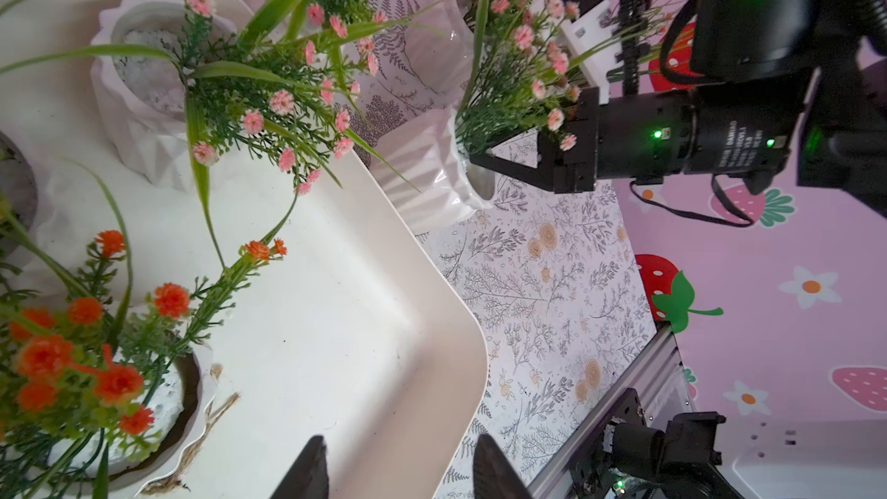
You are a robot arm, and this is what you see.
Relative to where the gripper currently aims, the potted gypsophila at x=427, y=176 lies 1.7 centimeters to the right and 0.8 centimeters up.
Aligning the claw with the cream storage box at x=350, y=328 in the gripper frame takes 4.9 centimeters to the left and 11.6 centimeters down.
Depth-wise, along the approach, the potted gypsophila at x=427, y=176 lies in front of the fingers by 21.4 centimeters.
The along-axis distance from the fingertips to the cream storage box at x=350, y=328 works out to 18.9 centimeters.
